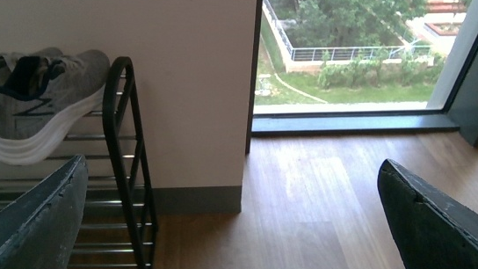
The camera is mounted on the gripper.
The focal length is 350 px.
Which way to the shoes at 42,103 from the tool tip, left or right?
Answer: left
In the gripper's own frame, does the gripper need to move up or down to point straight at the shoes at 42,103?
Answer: down
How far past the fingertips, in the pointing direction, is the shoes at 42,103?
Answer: 11.6 inches
